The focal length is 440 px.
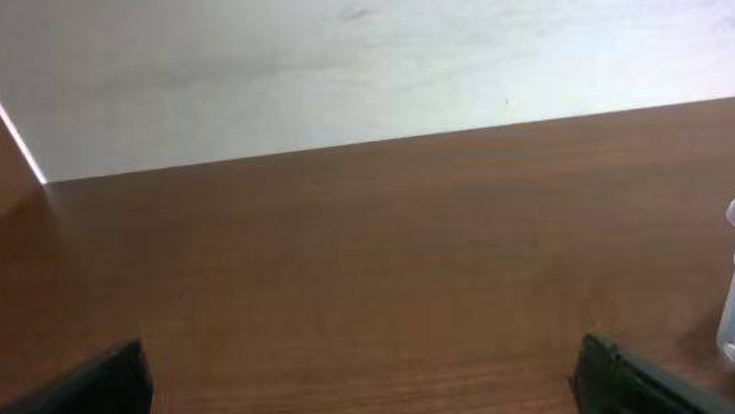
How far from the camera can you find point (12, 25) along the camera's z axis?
1.832 feet

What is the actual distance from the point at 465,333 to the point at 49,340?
346 millimetres

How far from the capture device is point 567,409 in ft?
0.829

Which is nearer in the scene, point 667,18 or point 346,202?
point 346,202

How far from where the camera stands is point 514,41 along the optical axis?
548mm

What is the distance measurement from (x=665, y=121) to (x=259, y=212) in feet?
1.675

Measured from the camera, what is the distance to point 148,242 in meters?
0.485

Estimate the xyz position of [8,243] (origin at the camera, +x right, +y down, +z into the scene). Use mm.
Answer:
(-438, 45, 532)

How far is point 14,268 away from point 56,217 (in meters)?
0.107

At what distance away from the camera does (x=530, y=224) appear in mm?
409

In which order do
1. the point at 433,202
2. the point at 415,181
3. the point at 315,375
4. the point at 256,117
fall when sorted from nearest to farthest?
the point at 315,375 < the point at 433,202 < the point at 415,181 < the point at 256,117

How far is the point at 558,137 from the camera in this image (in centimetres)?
55.0

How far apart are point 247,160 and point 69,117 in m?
0.259

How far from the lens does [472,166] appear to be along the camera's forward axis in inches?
20.51

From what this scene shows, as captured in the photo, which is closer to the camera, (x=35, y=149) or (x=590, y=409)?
(x=590, y=409)

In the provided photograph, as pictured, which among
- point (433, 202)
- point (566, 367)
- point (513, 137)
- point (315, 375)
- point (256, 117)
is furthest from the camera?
point (256, 117)

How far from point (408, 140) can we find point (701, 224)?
347mm

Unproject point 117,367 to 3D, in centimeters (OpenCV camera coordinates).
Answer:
(-4.8, 3.0, 8.3)

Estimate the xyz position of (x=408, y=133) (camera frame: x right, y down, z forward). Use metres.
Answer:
(0.058, -0.102, 0.617)

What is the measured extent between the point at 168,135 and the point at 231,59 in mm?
152

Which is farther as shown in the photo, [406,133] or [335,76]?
[406,133]

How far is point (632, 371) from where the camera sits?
0.076m

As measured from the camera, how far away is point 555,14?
0.529 meters
